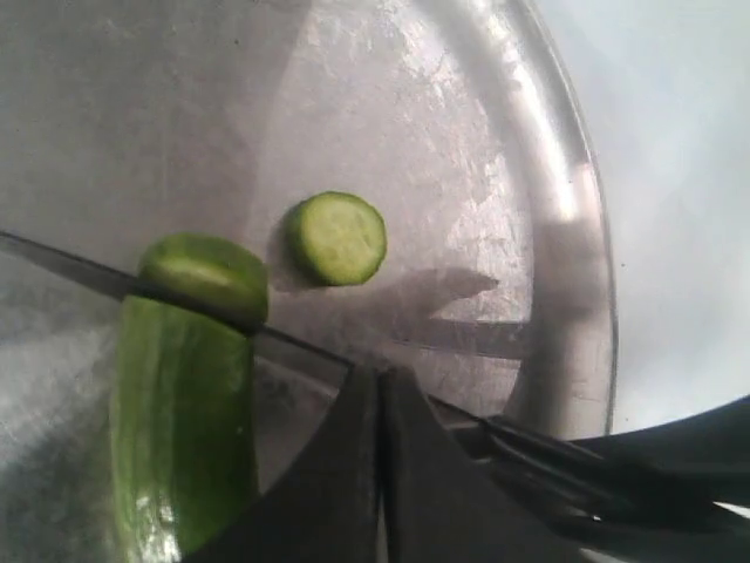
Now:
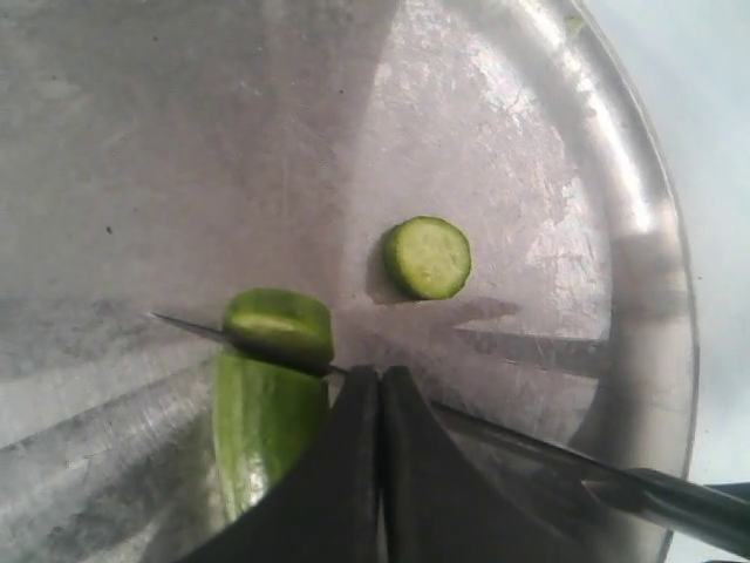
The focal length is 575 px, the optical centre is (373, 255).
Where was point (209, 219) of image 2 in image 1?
[64, 187]
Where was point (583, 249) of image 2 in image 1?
[505, 231]
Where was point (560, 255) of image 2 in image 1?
[482, 237]
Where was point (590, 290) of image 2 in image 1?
[511, 274]
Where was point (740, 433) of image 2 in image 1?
[655, 420]
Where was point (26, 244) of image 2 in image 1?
out of view
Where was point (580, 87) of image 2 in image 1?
[506, 57]
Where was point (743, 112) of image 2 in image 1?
[665, 96]
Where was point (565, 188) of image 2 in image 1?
[488, 166]
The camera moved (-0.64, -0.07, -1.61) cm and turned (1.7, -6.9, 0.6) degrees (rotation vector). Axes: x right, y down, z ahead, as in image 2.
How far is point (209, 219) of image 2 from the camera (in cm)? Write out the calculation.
In image 1: (64, 187)
Lens distortion: small
Without the rotation = (64, 187) rotated by (-1.7, 6.9, -0.6) degrees = (148, 210)
Shift in x = 148 - 209 = -61 px
Pixels from centre = 148 - 373 = -225 px
Depth = (focal length · move right - pixels from centre · move ahead) / shift = (575 · (-0.64) - (-225) · (-1.61)) / (-61) = (-368 - 362.25) / (-61) = -730.25 / (-61) = 12.0 cm
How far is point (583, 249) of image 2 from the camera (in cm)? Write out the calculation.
In image 1: (505, 231)
Lens distortion: small
Without the rotation = (505, 231) rotated by (-1.7, 6.9, -0.6) degrees = (580, 246)
Shift in x = 580 - 583 = -3 px, too small to triangulate
Estimated depth ≈ 17.0 cm
